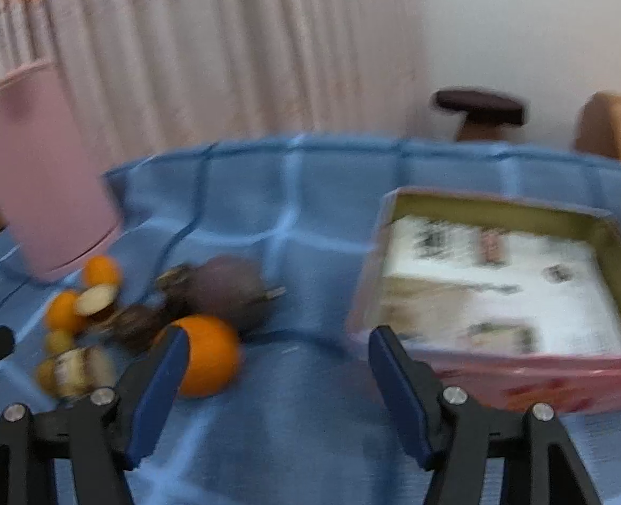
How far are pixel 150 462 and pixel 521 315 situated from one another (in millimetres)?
241

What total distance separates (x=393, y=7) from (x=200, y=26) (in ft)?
4.556

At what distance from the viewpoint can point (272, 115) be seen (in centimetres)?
132.3

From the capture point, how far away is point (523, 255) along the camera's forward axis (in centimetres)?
22.6

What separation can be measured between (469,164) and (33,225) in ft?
1.432

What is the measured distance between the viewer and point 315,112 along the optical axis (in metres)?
1.428

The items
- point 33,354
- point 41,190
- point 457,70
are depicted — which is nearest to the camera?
point 33,354

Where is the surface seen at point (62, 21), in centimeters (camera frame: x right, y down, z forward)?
(-71.8, -70.1, 57.0)

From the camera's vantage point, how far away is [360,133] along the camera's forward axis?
69.58 inches

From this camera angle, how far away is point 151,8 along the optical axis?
771 millimetres

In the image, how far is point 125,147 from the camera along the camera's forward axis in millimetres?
921

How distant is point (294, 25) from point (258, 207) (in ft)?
4.214

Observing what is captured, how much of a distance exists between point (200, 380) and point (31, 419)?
0.106 meters

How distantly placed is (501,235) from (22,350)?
422mm

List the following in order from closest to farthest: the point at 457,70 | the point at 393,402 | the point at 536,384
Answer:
1. the point at 393,402
2. the point at 536,384
3. the point at 457,70

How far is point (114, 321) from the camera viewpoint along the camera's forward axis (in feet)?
0.637

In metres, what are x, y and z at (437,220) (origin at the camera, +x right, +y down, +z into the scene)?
(0.105, -0.025, 0.253)

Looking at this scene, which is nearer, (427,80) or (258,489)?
(258,489)

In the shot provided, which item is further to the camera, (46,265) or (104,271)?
(46,265)

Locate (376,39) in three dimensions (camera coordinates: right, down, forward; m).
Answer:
(0.428, -1.270, 1.637)

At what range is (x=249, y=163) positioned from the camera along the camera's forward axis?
325 millimetres

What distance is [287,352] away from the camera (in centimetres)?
18.3

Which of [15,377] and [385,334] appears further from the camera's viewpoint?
[15,377]
